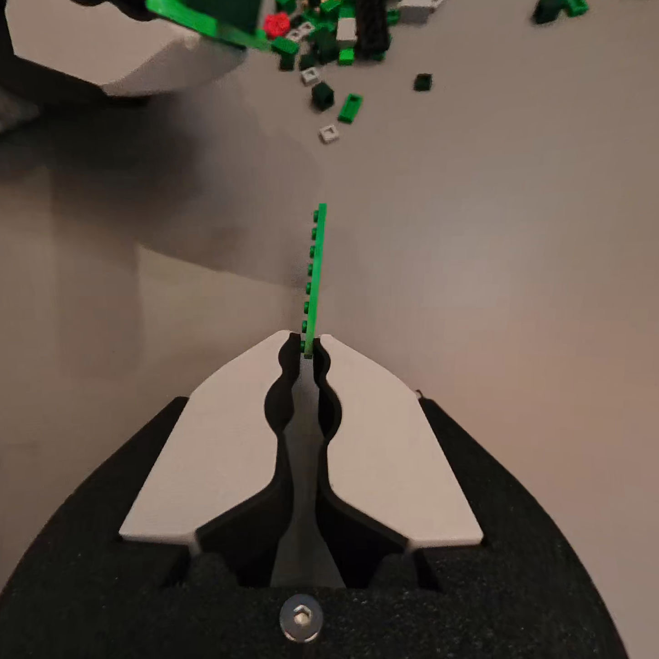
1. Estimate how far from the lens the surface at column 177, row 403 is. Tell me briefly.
The surface at column 177, row 403 sits 0.089 m from the camera.
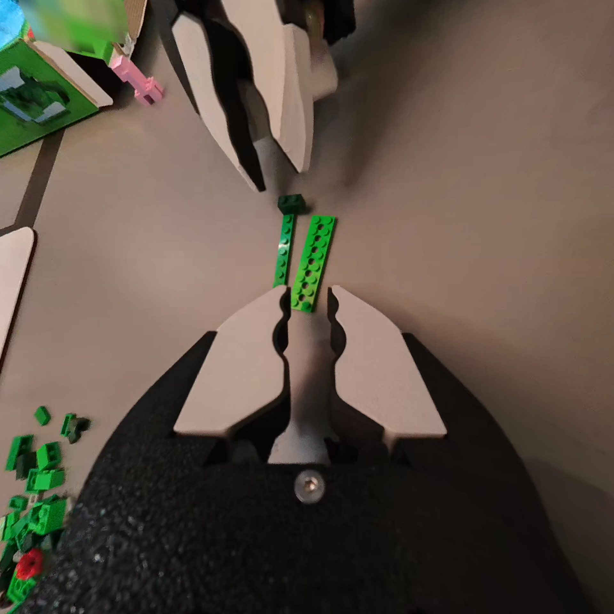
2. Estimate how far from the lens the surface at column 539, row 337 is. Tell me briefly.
The surface at column 539, row 337 sits 0.116 m from the camera.
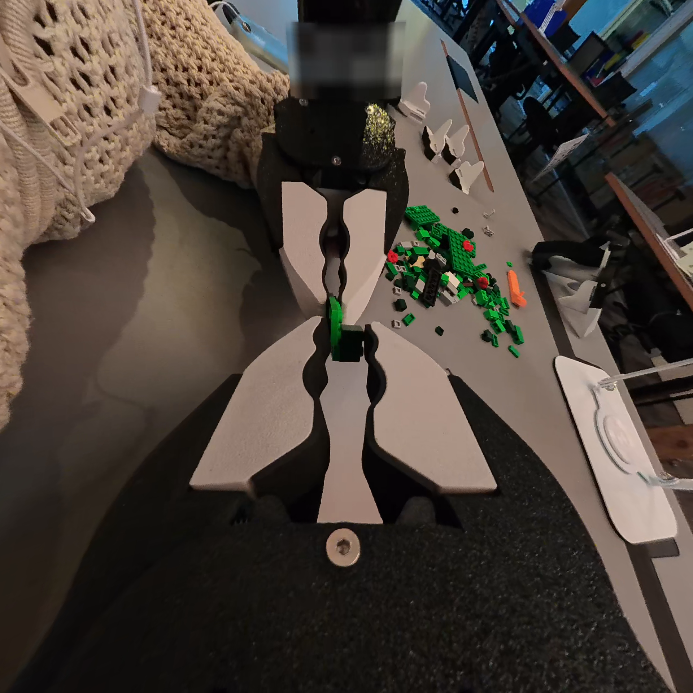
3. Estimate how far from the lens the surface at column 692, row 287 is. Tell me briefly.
The surface at column 692, row 287 sits 1.252 m from the camera.
